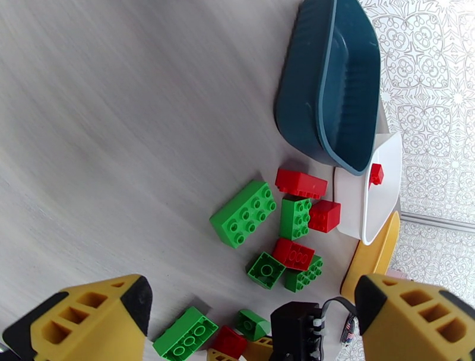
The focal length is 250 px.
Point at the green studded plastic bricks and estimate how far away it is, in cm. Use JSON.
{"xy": [244, 212], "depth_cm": 22.3}
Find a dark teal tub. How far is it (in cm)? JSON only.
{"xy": [332, 83], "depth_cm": 34.3}
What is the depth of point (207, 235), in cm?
22.5
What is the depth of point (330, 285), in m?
0.45
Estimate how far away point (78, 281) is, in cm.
14.0
